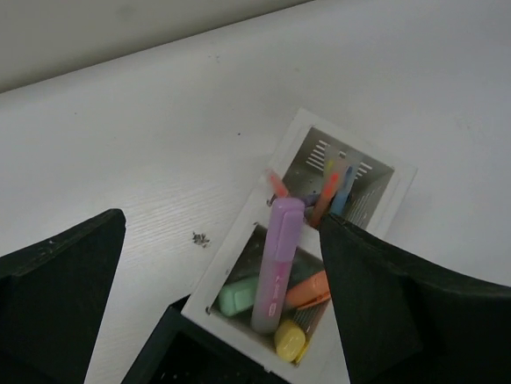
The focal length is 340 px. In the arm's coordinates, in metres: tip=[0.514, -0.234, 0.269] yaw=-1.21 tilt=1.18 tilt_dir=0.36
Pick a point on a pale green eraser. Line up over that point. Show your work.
Pale green eraser: at (237, 296)
Going straight down, the gripper lands at: (225, 245)
Error right in the picture ≈ 0.010 m
Error up in the picture ≈ -0.037 m
Picture right, in the arm's axes = (cos(yaw), sin(yaw)) = (cos(-1.21), sin(-1.21)) = (0.353, -0.936)
Picture up, in the arm's axes = (-sin(yaw), cos(yaw)) = (0.936, 0.353)
Move = error right * picture right + error up * picture up = 0.010 * (0.353, -0.936) + (-0.037) * (0.936, 0.353) = (-0.031, -0.022) m
Target = tip + move = (0.514, -0.234) + (-0.031, -0.022) = (0.483, -0.256) m
Length of the move = sqrt((-0.031)^2 + (-0.022)^2) = 0.038 m
Lined up already (within 0.02 m)? 0.038 >= 0.02, so no
